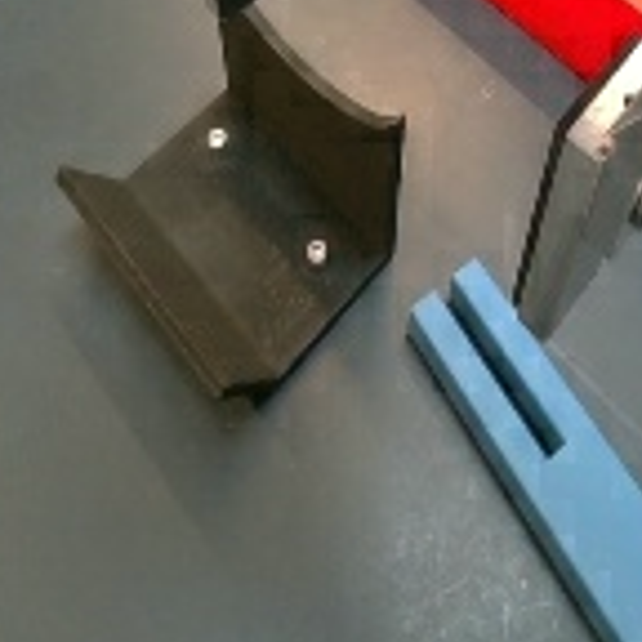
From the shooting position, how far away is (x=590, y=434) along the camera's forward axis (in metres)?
0.288

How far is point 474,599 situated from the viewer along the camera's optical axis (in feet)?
0.919

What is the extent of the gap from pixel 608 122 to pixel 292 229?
0.245 m

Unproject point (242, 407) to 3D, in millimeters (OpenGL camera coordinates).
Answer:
(-34, -29, -315)

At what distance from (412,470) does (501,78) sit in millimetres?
187

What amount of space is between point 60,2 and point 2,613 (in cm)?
27.1

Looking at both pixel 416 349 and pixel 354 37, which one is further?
pixel 354 37

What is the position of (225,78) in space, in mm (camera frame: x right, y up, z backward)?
(-54, 104, -393)

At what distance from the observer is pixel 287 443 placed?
307 millimetres

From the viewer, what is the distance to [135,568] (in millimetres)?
289

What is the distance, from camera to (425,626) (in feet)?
0.908

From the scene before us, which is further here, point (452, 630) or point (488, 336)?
point (488, 336)

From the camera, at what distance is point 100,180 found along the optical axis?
339 mm

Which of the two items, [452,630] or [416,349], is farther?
[416,349]

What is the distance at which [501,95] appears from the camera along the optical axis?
38.3 centimetres

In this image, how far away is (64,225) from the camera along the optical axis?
1.165 ft

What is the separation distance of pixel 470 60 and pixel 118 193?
20.5 cm

